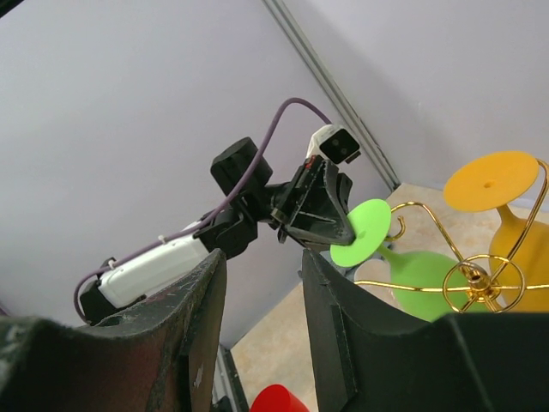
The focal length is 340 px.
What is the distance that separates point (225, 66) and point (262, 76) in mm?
101

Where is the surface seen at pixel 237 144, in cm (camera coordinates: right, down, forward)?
(-5.1, -8.8, 46.4)

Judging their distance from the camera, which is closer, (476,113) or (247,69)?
(476,113)

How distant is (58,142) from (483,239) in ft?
3.125

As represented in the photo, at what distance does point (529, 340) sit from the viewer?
0.108ft

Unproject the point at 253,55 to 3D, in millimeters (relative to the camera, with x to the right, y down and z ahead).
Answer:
(-54, -394, 859)

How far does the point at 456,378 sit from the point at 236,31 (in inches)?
36.59

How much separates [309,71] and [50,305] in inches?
35.99

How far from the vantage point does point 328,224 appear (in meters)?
0.355

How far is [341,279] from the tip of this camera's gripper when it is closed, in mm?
50

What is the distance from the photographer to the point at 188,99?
2.743 ft

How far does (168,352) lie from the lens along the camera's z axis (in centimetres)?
6.1

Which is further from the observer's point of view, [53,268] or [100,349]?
[53,268]

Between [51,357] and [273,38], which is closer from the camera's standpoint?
[51,357]

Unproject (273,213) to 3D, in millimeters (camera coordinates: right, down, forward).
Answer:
(-1, 5, 384)

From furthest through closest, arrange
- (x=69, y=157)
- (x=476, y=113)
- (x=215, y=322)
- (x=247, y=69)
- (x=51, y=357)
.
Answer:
(x=247, y=69), (x=69, y=157), (x=476, y=113), (x=215, y=322), (x=51, y=357)

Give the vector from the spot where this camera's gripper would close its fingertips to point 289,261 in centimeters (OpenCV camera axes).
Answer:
(5.0, 14.0, 87.6)

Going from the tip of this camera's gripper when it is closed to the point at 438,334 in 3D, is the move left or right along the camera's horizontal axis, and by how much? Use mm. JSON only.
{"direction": "right", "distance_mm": 23}

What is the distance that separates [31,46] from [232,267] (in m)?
0.706

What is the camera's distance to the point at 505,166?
0.957 ft

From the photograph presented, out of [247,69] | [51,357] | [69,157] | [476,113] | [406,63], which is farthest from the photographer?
[247,69]

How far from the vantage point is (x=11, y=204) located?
0.770m

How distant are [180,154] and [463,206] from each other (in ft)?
2.343

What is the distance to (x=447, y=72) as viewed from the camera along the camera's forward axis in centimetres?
60.6

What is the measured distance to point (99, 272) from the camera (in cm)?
50.5

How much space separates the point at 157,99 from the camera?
0.815 metres

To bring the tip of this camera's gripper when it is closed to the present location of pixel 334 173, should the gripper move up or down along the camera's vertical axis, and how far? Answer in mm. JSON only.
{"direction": "up", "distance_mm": 62}
